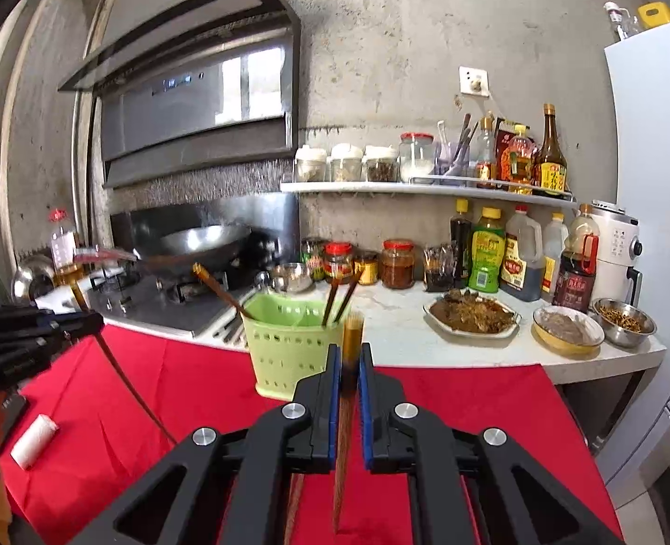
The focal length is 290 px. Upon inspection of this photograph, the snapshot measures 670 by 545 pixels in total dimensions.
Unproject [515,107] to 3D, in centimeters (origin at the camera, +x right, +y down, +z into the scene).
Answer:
(53.1, -50.1, 63.2)

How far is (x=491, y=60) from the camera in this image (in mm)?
596

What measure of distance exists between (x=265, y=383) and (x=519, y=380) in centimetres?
41.0

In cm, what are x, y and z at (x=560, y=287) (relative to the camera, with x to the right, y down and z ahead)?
(58.5, 3.4, 58.3)

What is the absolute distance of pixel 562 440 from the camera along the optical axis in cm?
24.9

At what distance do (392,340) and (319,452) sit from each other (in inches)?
20.21

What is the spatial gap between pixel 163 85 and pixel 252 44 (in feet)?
1.201

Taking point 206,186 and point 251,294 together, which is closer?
point 251,294

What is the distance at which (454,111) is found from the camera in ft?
2.250

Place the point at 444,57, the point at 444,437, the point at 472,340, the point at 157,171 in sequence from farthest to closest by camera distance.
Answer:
the point at 157,171, the point at 444,57, the point at 472,340, the point at 444,437

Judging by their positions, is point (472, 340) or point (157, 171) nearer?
point (472, 340)

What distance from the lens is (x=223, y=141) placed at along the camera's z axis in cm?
80.2

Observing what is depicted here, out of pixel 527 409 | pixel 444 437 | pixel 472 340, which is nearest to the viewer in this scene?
pixel 444 437

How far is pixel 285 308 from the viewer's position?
43.5 centimetres

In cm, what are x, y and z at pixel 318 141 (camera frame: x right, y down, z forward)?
(-5.1, -38.5, 79.0)

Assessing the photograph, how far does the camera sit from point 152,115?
30.69 inches

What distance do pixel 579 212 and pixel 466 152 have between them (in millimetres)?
357

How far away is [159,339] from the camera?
1.764ft

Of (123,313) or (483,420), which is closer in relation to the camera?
(483,420)

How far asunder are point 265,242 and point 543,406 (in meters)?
0.862

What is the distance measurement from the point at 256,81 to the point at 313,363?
2.597 feet

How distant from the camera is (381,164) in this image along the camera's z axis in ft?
2.253

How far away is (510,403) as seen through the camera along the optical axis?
0.342 m
